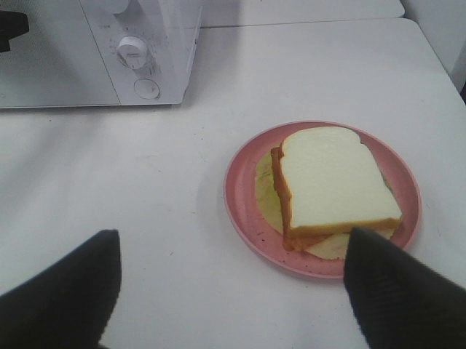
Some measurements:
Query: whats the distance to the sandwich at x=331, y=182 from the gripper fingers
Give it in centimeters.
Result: 27.4 cm
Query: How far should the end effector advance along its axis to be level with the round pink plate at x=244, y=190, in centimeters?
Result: 28.7 cm
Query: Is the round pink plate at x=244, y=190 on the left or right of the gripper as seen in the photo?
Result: right
